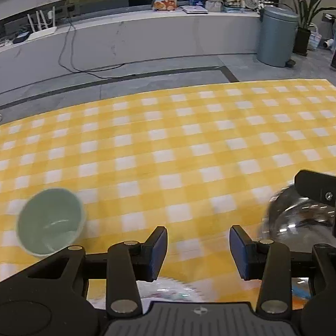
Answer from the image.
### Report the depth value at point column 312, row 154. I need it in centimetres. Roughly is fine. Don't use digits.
thirty-nine centimetres

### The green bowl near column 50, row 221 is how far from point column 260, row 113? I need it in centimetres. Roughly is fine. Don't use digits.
forty-one centimetres

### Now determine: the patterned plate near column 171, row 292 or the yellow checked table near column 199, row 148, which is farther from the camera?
the yellow checked table

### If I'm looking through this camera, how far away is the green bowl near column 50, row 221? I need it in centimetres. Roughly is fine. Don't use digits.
thirty-one centimetres

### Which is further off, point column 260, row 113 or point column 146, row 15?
point column 146, row 15

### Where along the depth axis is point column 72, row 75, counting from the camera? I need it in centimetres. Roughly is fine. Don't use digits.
one hundred forty-eight centimetres

